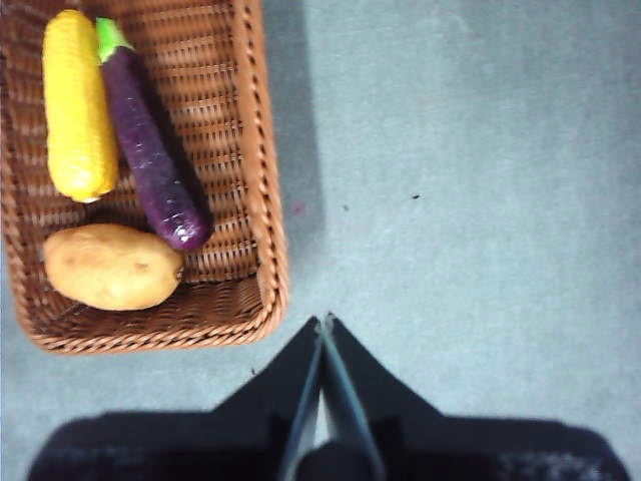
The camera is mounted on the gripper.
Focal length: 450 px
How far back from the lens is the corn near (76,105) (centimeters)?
Depth: 29.9cm.
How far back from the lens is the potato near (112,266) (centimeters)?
Depth: 29.8cm.
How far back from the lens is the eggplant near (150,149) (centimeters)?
Depth: 30.1cm.
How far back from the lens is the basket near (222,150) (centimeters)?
Depth: 34.3cm.
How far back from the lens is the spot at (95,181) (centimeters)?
Depth: 30.3cm.
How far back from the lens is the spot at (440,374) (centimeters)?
Depth: 35.0cm.
